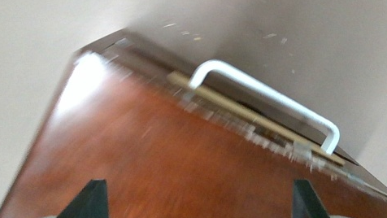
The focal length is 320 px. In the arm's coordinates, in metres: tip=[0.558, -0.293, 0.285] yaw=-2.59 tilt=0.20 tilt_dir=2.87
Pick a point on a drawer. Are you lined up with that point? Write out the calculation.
Drawer: pixel (281, 131)
Spot straight below the gripper: (191, 130)
Error right in the picture ≈ 0.090 m
Error up in the picture ≈ -0.028 m
Picture right, in the arm's axes = (cos(yaw), sin(yaw)) = (cos(-2.59), sin(-2.59)) = (-0.852, -0.524)
Picture up, in the arm's axes = (-sin(yaw), cos(yaw)) = (0.524, -0.852)
Move = error right × picture right + error up × picture up = 0.090 × (-0.852, -0.524) + (-0.028) × (0.524, -0.852) = (-0.091, -0.023) m
New position = tip + move = (0.558, -0.293) + (-0.091, -0.023) = (0.467, -0.316) m
Distance to move = √((-0.091)² + (-0.023)²) = 0.094 m
Lined up (within 0.02 m)? 0.094 ≥ 0.02, so no
